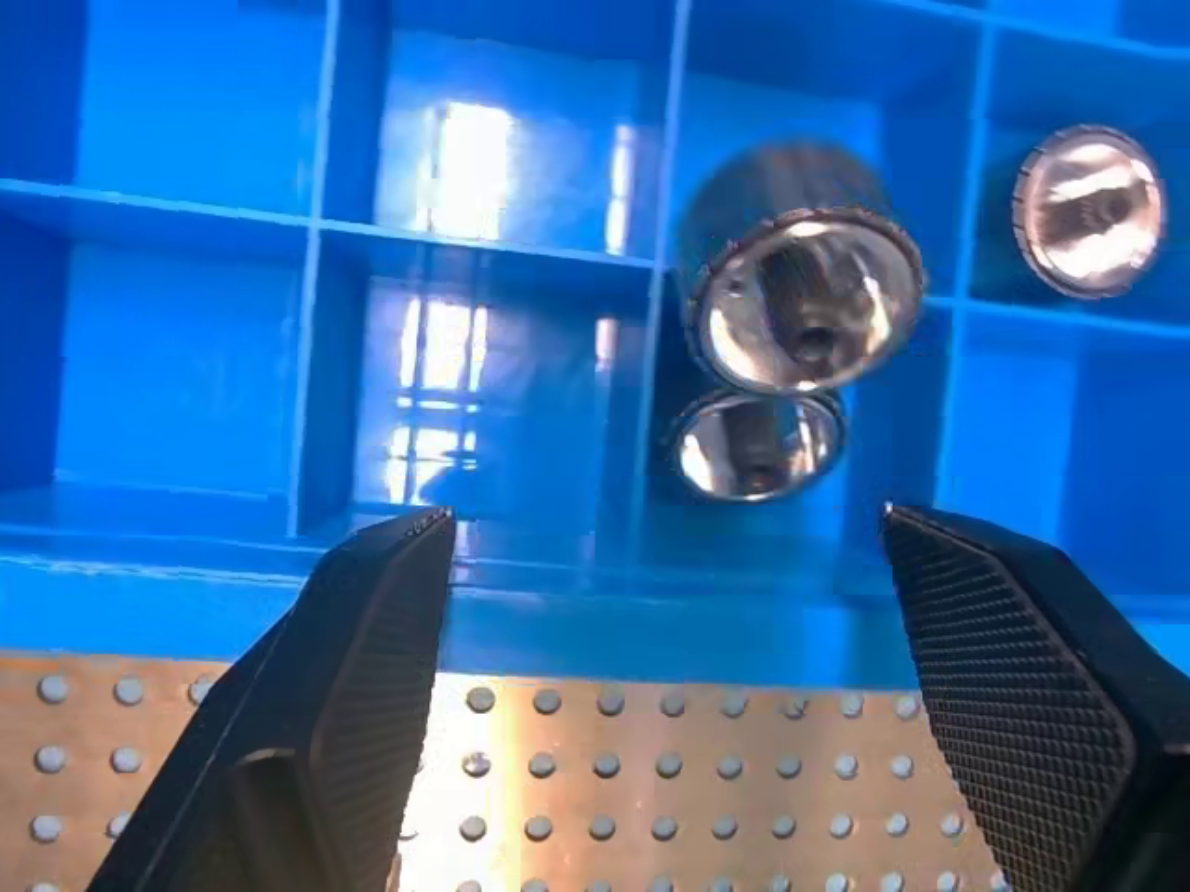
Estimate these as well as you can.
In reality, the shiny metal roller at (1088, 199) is 30 millimeters wide.
